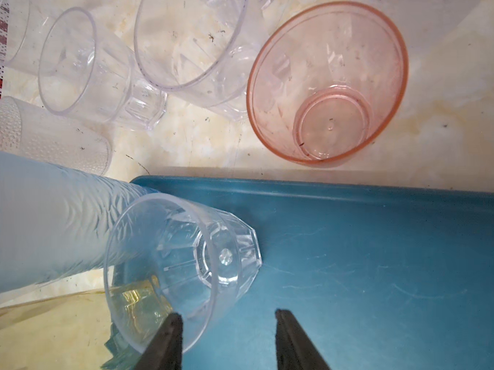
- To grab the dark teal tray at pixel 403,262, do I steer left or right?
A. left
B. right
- B
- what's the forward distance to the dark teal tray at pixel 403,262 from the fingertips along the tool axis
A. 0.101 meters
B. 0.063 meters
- B
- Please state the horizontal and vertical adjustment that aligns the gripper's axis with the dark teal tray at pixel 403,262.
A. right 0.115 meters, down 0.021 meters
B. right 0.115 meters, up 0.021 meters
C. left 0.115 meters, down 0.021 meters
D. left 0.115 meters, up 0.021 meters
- A
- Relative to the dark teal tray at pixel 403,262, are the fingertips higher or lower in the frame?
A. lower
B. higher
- A
